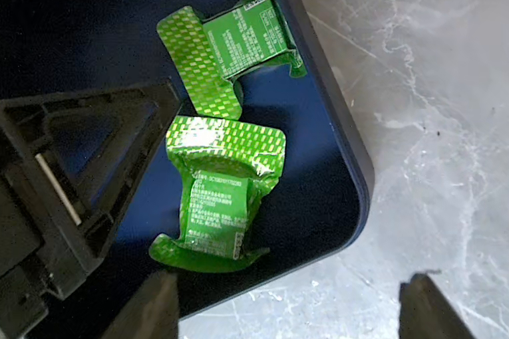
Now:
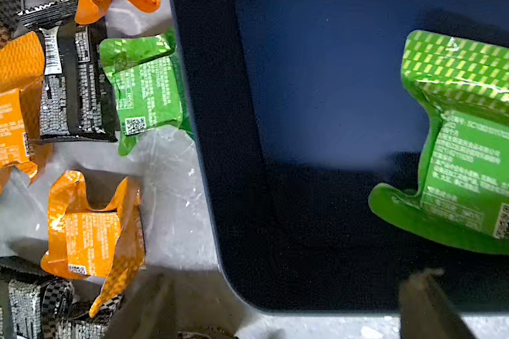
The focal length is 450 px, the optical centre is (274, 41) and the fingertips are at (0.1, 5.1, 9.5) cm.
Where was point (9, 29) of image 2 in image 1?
out of view
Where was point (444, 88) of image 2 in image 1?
[194, 156]
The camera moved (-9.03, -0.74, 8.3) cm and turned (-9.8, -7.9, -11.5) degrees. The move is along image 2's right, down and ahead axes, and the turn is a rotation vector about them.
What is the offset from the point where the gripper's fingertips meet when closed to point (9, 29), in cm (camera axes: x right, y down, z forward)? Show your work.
Match in image 1: out of view, so can't triangulate
Depth ≈ 28.5 cm
Right of the camera = (x − centre x) × depth / focal length = (9 − 274) × 28.5 / 450 = -16.8 cm
Down from the camera = (y − centre y) × depth / focal length = (29 − 41) × 28.5 / 450 = -0.8 cm
From the fingertips = (right, down, depth) − fingertips = (-16.8, -0.8, 28.5) − (0.1, 5.1, 9.5) = (-16.9, -5.9, 19.0) cm
Between the fingers? no
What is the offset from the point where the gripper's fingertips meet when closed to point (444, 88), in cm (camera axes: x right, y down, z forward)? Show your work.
Match in image 1: (194, 156)
Lens distortion: small
Without the rotation = (194, 156) rotated by (9.8, 7.9, 11.5) degrees = (245, 65)
Disparity in x = 245 − 444 = -199 px
Pixels from centre = 245 − 274 = -29 px
Depth = (focal length × move right − pixels from centre × move ahead) / disparity = (450 × (-9.03) − (-29) × 8.3) / (-199) = (-4063.5 − (-240.7)) / (-199) = -3822.8 / (-199) = 19.2 cm
Right of the camera = (x − centre x) × depth / focal length = (444 − 274) × 19.2 / 450 = 7.3 cm
Down from the camera = (y − centre y) × depth / focal length = (88 − 41) × 19.2 / 450 = 2.0 cm
From the fingertips = (right, down, depth) − fingertips = (7.3, 2.0, 19.2) − (0.1, 5.1, 9.5) = (7.2, -3.1, 9.7) cm
Between the fingers? no
